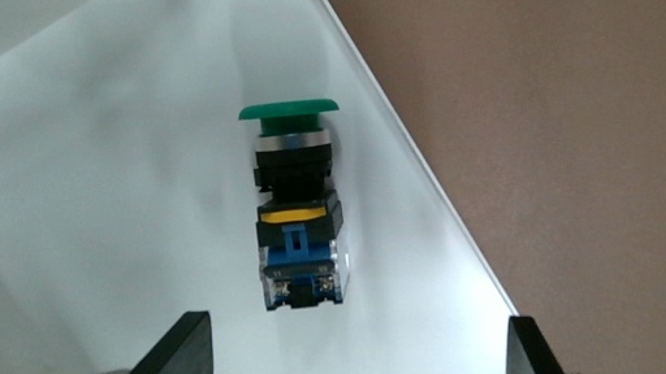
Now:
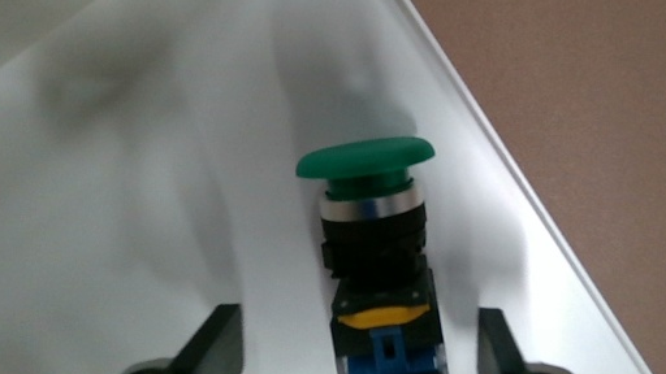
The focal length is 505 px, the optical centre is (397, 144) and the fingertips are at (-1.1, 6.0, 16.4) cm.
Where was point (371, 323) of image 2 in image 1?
[282, 219]
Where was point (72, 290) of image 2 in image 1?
[60, 212]
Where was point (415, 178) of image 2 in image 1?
[325, 125]
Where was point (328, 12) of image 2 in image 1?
[270, 11]
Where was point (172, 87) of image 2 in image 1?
[145, 66]
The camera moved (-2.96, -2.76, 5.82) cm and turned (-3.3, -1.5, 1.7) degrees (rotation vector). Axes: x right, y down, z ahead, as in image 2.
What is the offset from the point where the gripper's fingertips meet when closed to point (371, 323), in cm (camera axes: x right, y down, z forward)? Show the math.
Match in image 1: (282, 219)
Lens distortion: small
With the camera's turn undone = (282, 219) rotated by (3.3, 1.5, -1.7) degrees = (298, 192)
Shift in y = 192 - 323 = -131 px
Pixels from centre = 192 - 144 = 48 px
Depth = (focal length · move down - pixels from centre · move ahead) / shift = (505 · (-2.76) - 48 · 5.82) / (-131) = (-1393.8 - 279.36) / (-131) = -1673.16 / (-131) = 12.8 cm
Right of the camera = (x - centre x) · depth / focal length = (371 - 397) · 12.8 / 505 = -0.7 cm
Down from the camera = (y - centre y) · depth / focal length = (323 - 144) · 12.8 / 505 = 4.5 cm
From the fingertips = (right, down, depth) - fingertips = (-0.7, 4.5, 12.8) - (-1.1, 6.0, 16.4) = (0.4, -1.5, -3.6) cm
If I closed now, would that point be between the fingertips? no
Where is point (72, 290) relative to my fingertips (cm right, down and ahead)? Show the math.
Match in image 1: (60, 212)
Lens distortion: small
With the camera's turn undone = (60, 212) rotated by (3.3, 1.5, -1.7) degrees = (83, 191)
Shift in y = 191 - 290 = -99 px
Pixels from centre = 191 - 144 = 47 px
Depth = (focal length · move down - pixels from centre · move ahead) / shift = (505 · (-2.76) - 47 · 5.82) / (-99) = (-1393.8 - 273.54) / (-99) = -1667.34 / (-99) = 16.8 cm
Right of the camera ≈ -11.0 cm
Down from the camera ≈ 4.9 cm
From the fingertips = (right, down, depth) - fingertips = (-11.0, 4.9, 16.8) - (-1.1, 6.0, 16.4) = (-9.9, -1.1, 0.4) cm
If I closed now, would that point be between the fingertips? no
